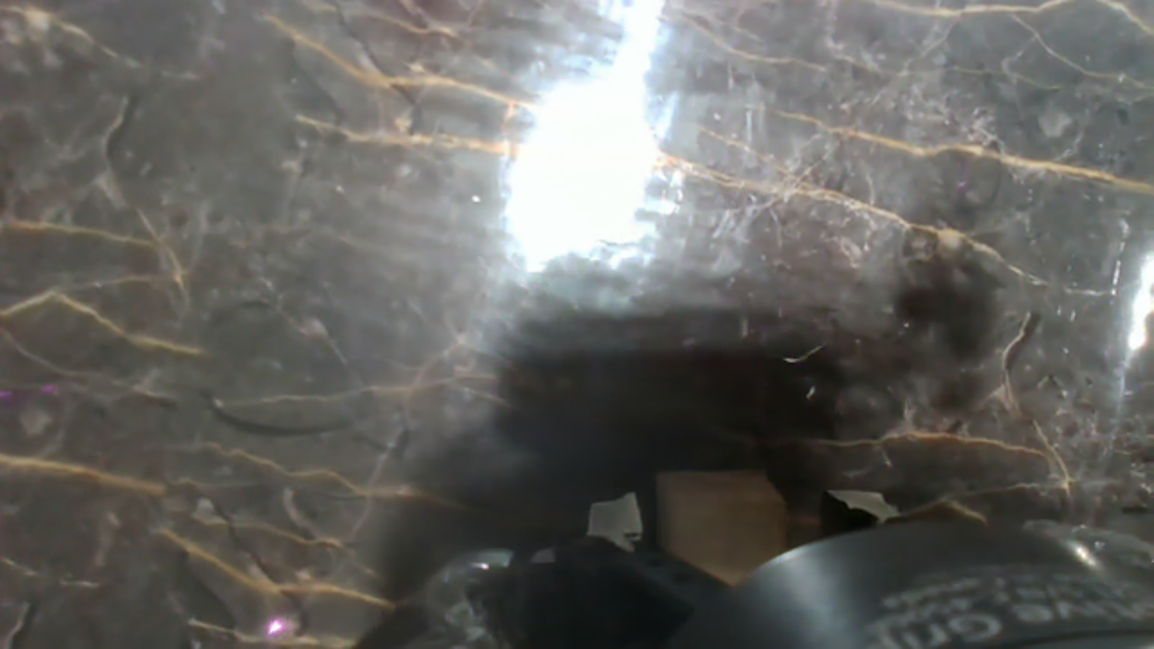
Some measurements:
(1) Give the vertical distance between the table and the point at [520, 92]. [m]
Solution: 0.000 metres
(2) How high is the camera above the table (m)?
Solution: 0.229 metres
